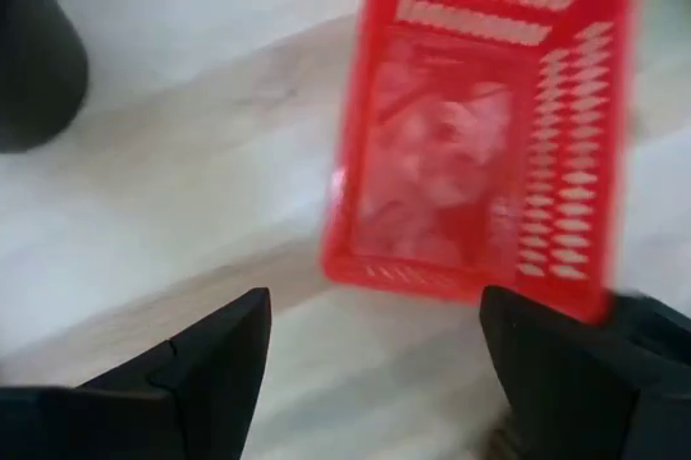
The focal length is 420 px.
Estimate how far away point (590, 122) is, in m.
0.185
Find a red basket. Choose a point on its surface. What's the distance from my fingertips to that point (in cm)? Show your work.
Where the fingertips would meet: pixel (376, 306), depth ≈ 11.0 cm
Red basket: pixel (475, 183), depth ≈ 22.1 cm
Ahead = object depth − fingertip depth = 22.1 − 11.0 = 11.1 cm
Right of the fingertips ≈ 6.3 cm
Down from the fingertips ≈ -4.6 cm
Distance = √(ahead² + right² + down²) = √(11.1² + 6.3² + (-4.6)²) = 13.6 cm
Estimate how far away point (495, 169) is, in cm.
22.2
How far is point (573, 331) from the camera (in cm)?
7.6
